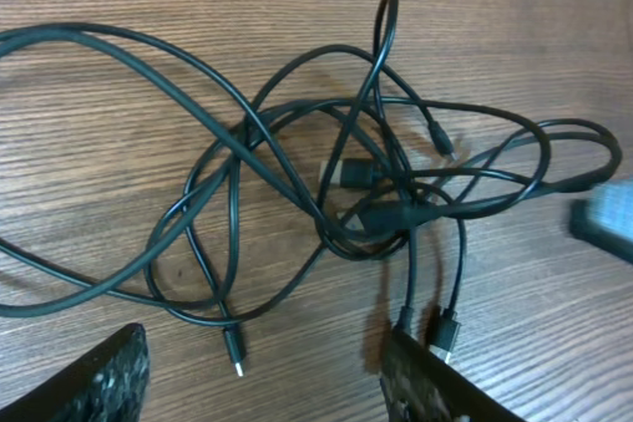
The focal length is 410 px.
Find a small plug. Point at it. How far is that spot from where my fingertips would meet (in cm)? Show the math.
Where the fingertips would meet: at (267, 348), depth: about 9.5 cm
Small plug: at (233, 335), depth: about 18.6 cm
Forward = object depth - fingertip depth = 18.6 - 9.5 = 9.1 cm
Right of the fingertips: about -1.6 cm
Down from the fingertips: about 2.6 cm
Straight-line distance = sqrt(forward^2 + right^2 + down^2) = sqrt(9.1^2 + (-1.6)^2 + 2.6^2) = 9.6 cm
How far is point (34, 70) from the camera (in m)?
0.170
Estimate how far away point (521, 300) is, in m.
0.251
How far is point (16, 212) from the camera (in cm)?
16.4
